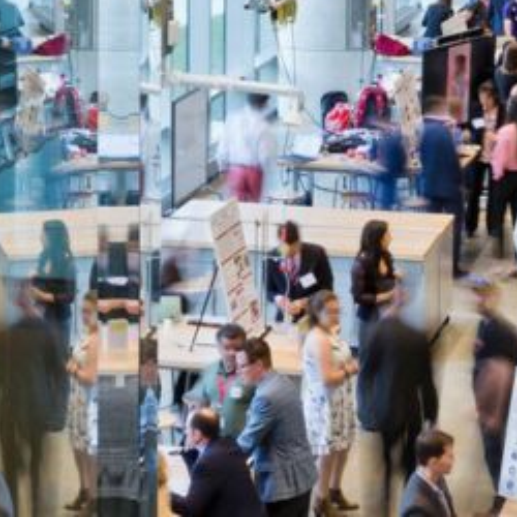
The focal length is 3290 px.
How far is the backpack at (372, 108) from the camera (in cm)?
1211.5
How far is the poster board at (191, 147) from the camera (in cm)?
1050.8
